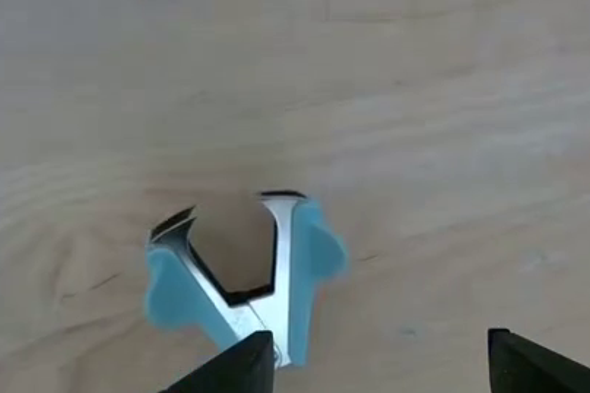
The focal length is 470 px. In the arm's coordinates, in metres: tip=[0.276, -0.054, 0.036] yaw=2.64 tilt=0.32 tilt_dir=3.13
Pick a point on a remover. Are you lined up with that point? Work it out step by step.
Remover: at (282, 273)
Spot straight below the gripper: (329, 296)
Offset right in the image ~ -0.018 m
Offset up in the image ~ 0.013 m
Image right, in the arm's axes = (cos(yaw), sin(yaw)) = (cos(2.64), sin(2.64)) = (-0.877, 0.481)
Image up, in the arm's axes = (-sin(yaw), cos(yaw)) = (-0.481, -0.877)
Move = offset right * image right + offset up * image up = -0.018 * (-0.877, 0.481) + 0.013 * (-0.481, -0.877) = (0.010, -0.020) m
Target = tip + move = (0.276, -0.054) + (0.010, -0.020) = (0.286, -0.074) m
Length of the move = sqrt(0.010**2 + (-0.020)**2) = 0.022 m
Lined up (within 0.02 m)? 0.022 >= 0.02, so no
